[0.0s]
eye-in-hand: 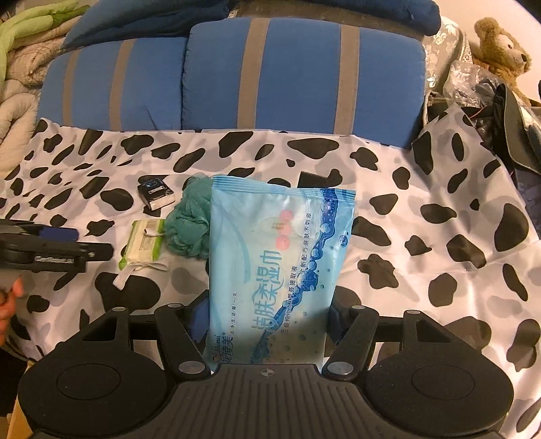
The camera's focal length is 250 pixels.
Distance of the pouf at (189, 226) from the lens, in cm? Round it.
30 centimetres
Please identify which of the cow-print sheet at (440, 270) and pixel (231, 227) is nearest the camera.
pixel (231, 227)
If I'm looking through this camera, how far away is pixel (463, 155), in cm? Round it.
38 centimetres
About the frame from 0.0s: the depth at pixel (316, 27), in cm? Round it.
42 centimetres
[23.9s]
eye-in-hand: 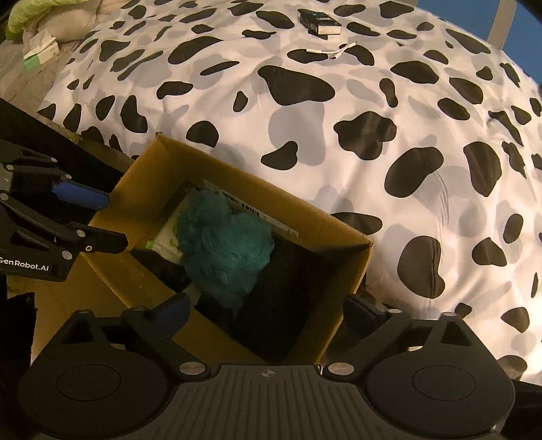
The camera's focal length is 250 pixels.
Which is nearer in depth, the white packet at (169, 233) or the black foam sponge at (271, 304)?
the black foam sponge
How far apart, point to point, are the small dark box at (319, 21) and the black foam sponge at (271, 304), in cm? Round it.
46 centimetres
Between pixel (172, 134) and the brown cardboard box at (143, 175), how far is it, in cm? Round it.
8 centimetres
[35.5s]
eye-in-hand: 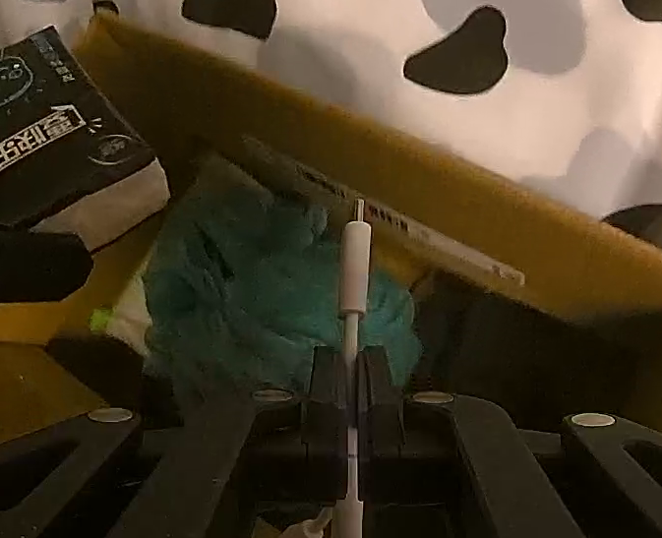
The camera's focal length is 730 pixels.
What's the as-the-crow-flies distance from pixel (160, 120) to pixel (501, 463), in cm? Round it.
28 centimetres
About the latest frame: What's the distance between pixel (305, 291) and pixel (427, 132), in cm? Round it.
7 centimetres
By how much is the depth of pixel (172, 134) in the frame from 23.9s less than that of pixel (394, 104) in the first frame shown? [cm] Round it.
15 centimetres
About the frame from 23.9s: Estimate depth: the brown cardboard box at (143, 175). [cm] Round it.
27 centimetres
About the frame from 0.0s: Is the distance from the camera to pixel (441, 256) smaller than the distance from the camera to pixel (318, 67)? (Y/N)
Y
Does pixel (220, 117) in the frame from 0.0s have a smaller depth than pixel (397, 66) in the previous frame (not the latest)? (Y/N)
N
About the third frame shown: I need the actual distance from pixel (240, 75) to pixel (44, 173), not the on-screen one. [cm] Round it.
10 centimetres
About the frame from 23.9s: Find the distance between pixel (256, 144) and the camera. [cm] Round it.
27 centimetres
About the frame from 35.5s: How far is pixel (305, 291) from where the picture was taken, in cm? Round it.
27 centimetres
